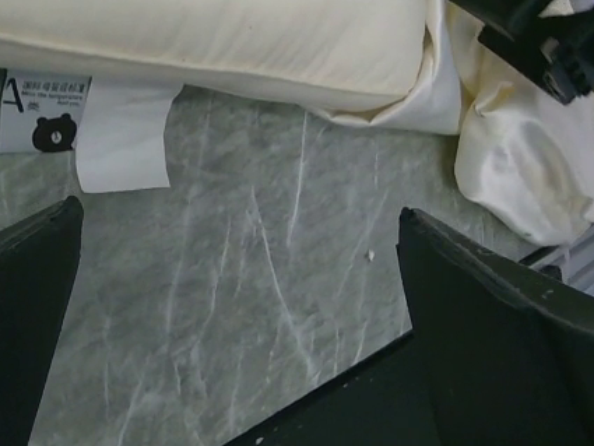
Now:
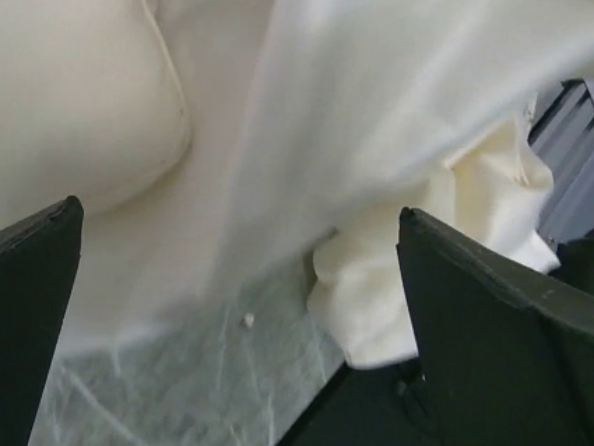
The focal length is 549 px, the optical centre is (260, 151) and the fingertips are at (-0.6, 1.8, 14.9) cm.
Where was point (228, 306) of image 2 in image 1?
[362, 237]
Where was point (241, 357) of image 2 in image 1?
[358, 279]
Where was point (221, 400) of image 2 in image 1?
[338, 304]
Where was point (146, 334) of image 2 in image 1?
[311, 225]
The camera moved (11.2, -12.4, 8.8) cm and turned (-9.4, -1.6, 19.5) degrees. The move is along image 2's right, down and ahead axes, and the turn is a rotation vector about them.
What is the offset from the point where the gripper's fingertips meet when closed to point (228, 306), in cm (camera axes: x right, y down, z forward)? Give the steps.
Match in image 1: (362, 237)
Lens distortion: small
Without the rotation = (362, 237) rotated by (9.4, 1.6, -19.5) degrees = (385, 107)
Shift in y = 107 - 306 = -199 px
Pixels from centre = 107 - 151 = -44 px
Depth = (focal length · move down - pixels from centre · move ahead) / shift = (549 · (-12.4) - (-44) · 8.8) / (-199) = (-6807.6 - (-387.2)) / (-199) = -6420.4 / (-199) = 32.3 cm
Right of the camera = (x - centre x) · depth / focal length = (228 - 260) · 32.3 / 549 = -1.9 cm
Down from the camera = (y - centre y) · depth / focal length = (306 - 151) · 32.3 / 549 = 9.1 cm
From the fingertips = (right, down, depth) - fingertips = (-1.9, 9.1, 32.3) - (-0.6, 1.8, 14.9) = (-1.3, 7.3, 17.4) cm
Would the fingertips close on that exact spot? no
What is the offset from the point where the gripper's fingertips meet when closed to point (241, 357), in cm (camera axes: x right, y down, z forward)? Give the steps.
Match in image 1: (358, 279)
Lens distortion: small
Without the rotation = (358, 279) rotated by (9.4, 1.6, -19.5) degrees = (393, 147)
Shift in y = 147 - 357 = -210 px
Pixels from centre = 147 - 151 = -4 px
Depth = (focal length · move down - pixels from centre · move ahead) / shift = (549 · (-12.4) - (-4) · 8.8) / (-210) = (-6807.6 - (-35.2)) / (-210) = -6772.4 / (-210) = 32.2 cm
Right of the camera = (x - centre x) · depth / focal length = (241 - 260) · 32.2 / 549 = -1.1 cm
Down from the camera = (y - centre y) · depth / focal length = (357 - 151) · 32.2 / 549 = 12.1 cm
From the fingertips = (right, down, depth) - fingertips = (-1.1, 12.1, 32.2) - (-0.6, 1.8, 14.9) = (-0.5, 10.3, 17.3) cm
Would the fingertips close on that exact spot? no
